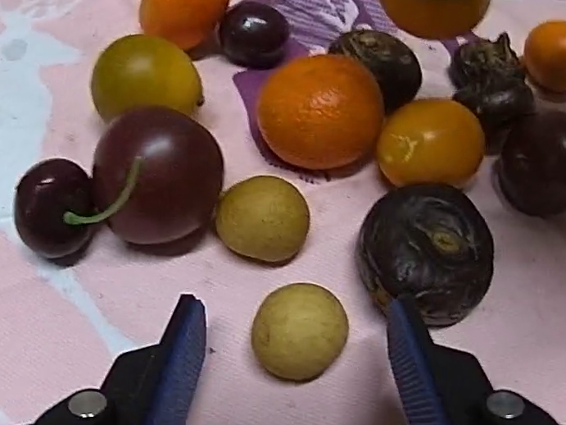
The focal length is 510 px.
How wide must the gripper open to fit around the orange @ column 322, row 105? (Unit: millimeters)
43 mm
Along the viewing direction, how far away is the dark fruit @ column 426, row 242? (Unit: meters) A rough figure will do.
0.14 m
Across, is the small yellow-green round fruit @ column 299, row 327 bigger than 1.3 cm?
yes
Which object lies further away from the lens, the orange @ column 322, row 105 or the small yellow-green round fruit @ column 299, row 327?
the orange
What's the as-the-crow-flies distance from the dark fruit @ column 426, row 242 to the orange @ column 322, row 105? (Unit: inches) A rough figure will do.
2 in
